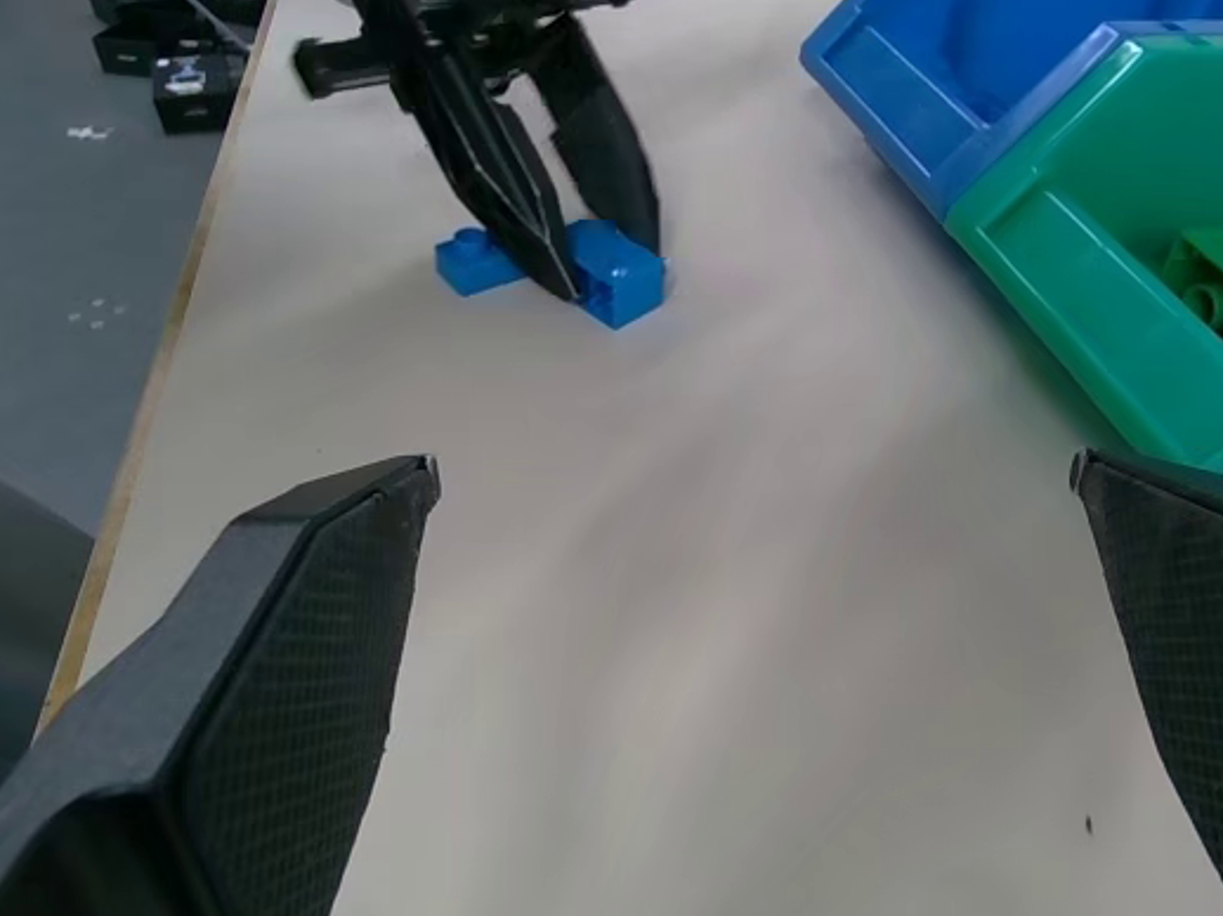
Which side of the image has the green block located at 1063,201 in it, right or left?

Right

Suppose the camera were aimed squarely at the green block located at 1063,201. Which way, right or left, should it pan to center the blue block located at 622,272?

Left

